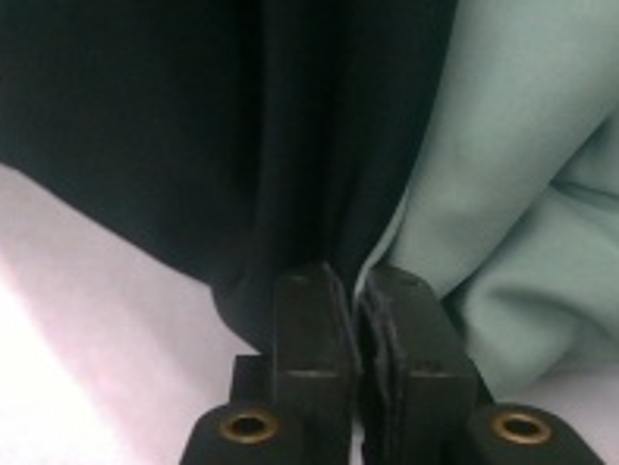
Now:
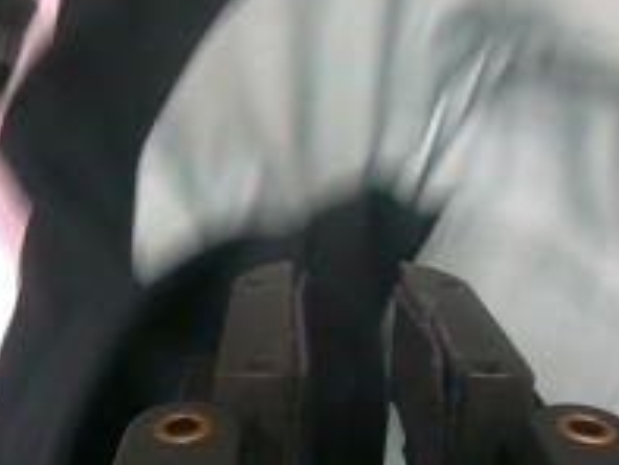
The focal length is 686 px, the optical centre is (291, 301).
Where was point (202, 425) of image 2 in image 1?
on the gripper
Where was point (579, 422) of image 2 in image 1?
on the gripper
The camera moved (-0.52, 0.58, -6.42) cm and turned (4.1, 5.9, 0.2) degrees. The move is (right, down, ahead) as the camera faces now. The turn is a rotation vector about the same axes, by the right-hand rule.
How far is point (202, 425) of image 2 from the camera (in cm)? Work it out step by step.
In image 1: it moves with the camera, so can't triangulate
Depth ≈ 7.2 cm
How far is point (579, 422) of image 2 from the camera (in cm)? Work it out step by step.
In image 1: it moves with the camera, so can't triangulate
Depth ≈ 7.3 cm
